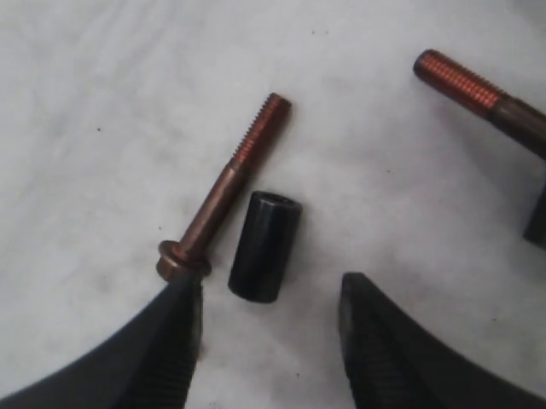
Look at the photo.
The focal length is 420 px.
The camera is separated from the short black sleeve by five inches.
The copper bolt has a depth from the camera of six inches.
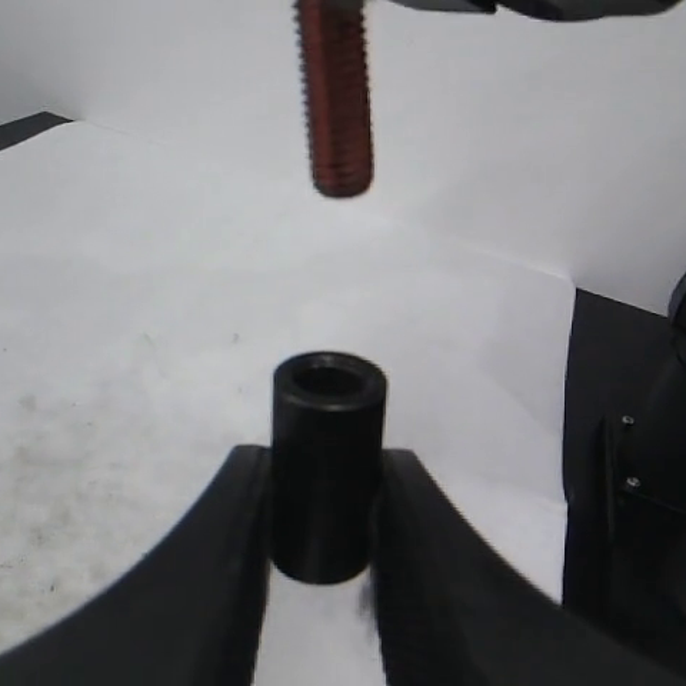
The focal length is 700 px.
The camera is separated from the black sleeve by four inches.
